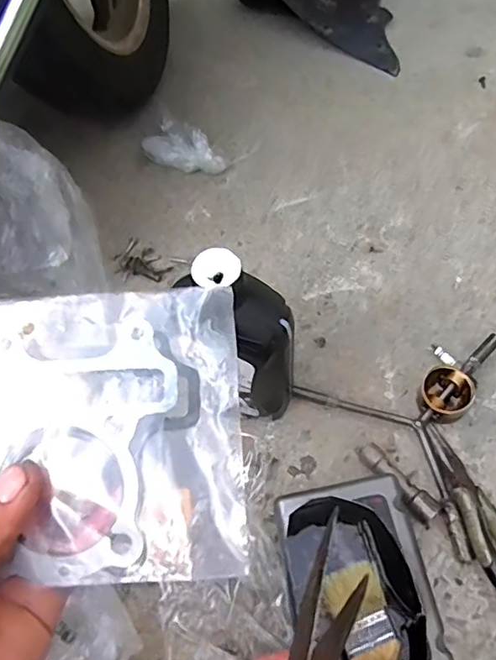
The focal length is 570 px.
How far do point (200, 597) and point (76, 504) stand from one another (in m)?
0.28

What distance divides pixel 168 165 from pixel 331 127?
23.3 cm

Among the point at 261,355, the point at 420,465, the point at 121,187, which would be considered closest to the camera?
the point at 261,355

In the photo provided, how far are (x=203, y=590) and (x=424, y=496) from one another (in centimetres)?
21.7

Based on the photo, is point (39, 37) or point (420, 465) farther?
point (39, 37)

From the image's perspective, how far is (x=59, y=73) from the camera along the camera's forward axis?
702 millimetres

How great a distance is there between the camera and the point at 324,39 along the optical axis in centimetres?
88.8

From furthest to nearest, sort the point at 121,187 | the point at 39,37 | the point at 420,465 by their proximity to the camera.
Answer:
the point at 121,187 > the point at 39,37 > the point at 420,465

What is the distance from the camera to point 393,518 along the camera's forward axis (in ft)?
1.58

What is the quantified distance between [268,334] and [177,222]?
32.9 centimetres

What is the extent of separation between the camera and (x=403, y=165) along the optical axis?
75.3 centimetres

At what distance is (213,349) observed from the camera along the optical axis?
0.28 meters

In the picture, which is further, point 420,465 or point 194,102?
point 194,102

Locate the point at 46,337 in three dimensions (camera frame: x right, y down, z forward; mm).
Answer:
(-96, 4, 283)

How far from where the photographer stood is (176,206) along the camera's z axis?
745 millimetres

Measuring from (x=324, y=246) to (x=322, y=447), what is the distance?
0.833 ft

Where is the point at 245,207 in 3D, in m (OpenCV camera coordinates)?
(-0.003, -0.156, 0.736)

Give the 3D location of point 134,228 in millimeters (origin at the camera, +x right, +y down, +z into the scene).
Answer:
(-141, -126, 729)

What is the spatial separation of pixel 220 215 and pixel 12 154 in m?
0.26

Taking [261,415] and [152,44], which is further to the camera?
[152,44]

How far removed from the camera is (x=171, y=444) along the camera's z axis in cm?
27.3

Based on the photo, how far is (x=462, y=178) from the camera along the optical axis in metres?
0.73

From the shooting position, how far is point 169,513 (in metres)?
0.27
